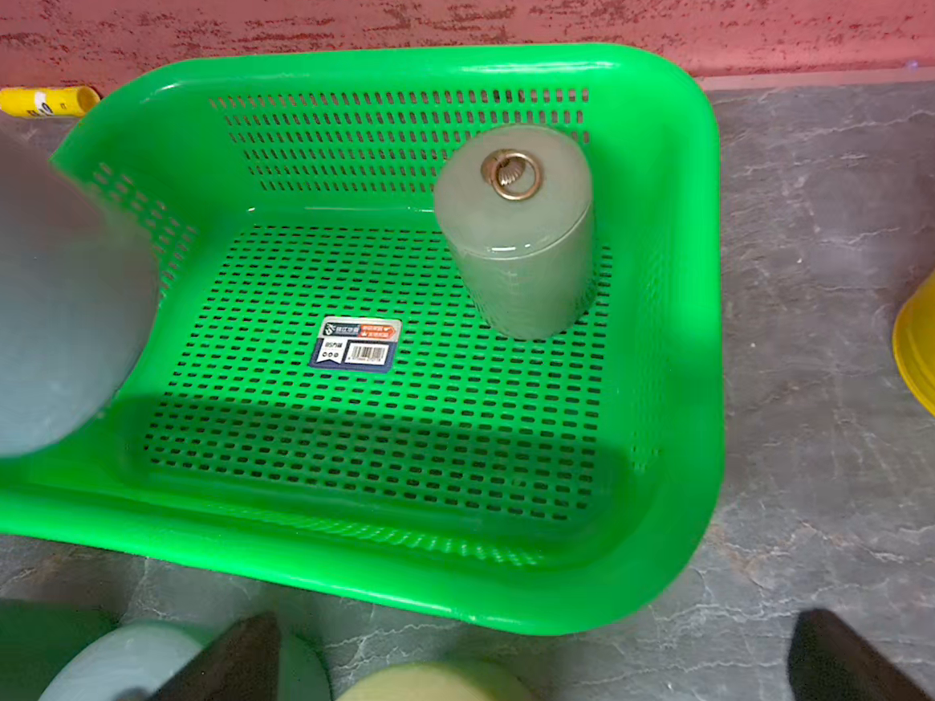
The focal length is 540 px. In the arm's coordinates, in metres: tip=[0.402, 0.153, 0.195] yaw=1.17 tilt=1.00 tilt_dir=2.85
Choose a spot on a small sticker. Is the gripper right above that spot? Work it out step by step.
Small sticker: pixel (355, 342)
Where the gripper would land: (592, 667)
Error right in the image ≈ -0.138 m
Error up in the image ≈ 0.165 m
Image right, in the arm's axes = (cos(yaw), sin(yaw)) = (cos(1.17), sin(1.17)) = (0.390, 0.921)
Image up, in the arm's axes = (-sin(yaw), cos(yaw)) = (-0.921, 0.390)
Move = error right × image right + error up × image up = -0.138 × (0.390, 0.921) + 0.165 × (-0.921, 0.390) = (-0.206, -0.063) m
Goal = tip + move = (0.402, 0.153) + (-0.206, -0.063) = (0.196, 0.090) m
Length of the move = √((-0.206)² + (-0.063)²) = 0.215 m
Lined up (within 0.02 m)? 0.215 ≥ 0.02, so no
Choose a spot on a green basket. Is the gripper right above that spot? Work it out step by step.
Green basket: pixel (494, 486)
Where the gripper would land: (592, 667)
Error right in the image ≈ -0.047 m
Error up in the image ≈ 0.078 m
Image right, in the arm's axes = (cos(yaw), sin(yaw)) = (cos(1.17), sin(1.17)) = (0.390, 0.921)
Image up, in the arm's axes = (-sin(yaw), cos(yaw)) = (-0.921, 0.390)
Move = error right × image right + error up × image up = -0.047 × (0.390, 0.921) + 0.078 × (-0.921, 0.390) = (-0.090, -0.013) m
Goal = tip + move = (0.402, 0.153) + (-0.090, -0.013) = (0.312, 0.140) m
Length of the move = √((-0.090)² + (-0.013)²) = 0.091 m
Lined up (within 0.02 m)? 0.091 ≥ 0.02, so no
